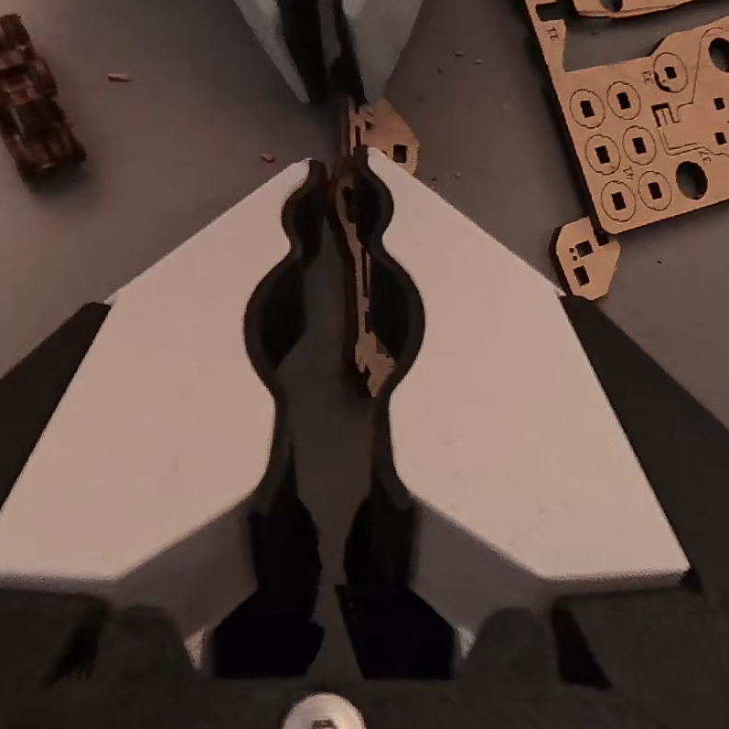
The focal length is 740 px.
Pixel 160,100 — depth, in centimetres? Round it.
15 centimetres
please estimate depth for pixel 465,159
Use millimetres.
170 millimetres
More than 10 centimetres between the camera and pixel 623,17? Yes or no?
yes
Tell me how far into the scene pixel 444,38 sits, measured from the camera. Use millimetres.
169 millimetres
